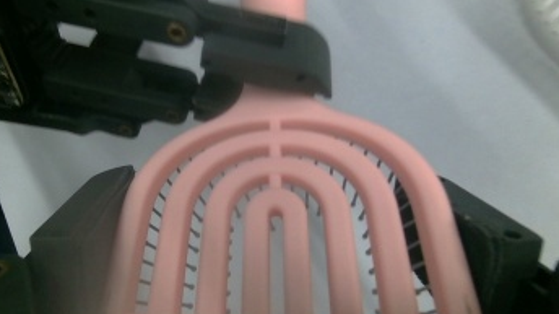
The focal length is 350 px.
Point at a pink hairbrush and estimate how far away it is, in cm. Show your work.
Pixel: (259, 200)
Edge pixels: (119, 222), (454, 222)
Span in pixels = 454 - 119 = 335 px
True span ≈ 6.8 cm
Distance from the camera = focal length * true span / span in pixels = 350 * 6.8 / 335 = 7.1 cm
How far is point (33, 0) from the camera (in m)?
0.093
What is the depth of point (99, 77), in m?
0.121
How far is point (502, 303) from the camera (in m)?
0.064
